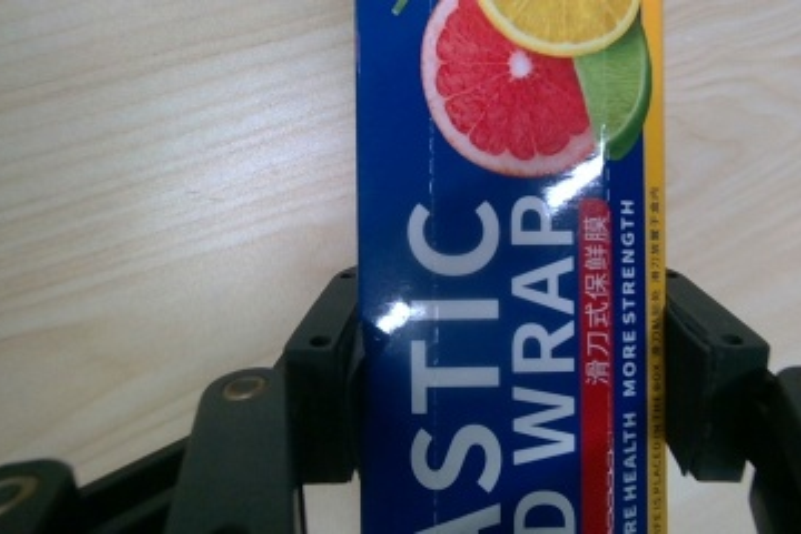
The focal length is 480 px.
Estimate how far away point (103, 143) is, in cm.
14.1
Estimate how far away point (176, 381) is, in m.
0.151
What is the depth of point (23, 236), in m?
0.138
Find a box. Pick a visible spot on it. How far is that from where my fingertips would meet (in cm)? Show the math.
Where the fingertips would meet: pixel (499, 299), depth: about 11.4 cm
Box: pixel (512, 139), depth: about 8.2 cm
Forward = object depth - fingertip depth = 8.2 - 11.4 = -3.2 cm
Right of the fingertips: about 0.0 cm
Down from the fingertips: about -2.9 cm
Distance = sqrt(forward^2 + right^2 + down^2) = sqrt((-3.2)^2 + 0.0^2 + (-2.9)^2) = 4.3 cm
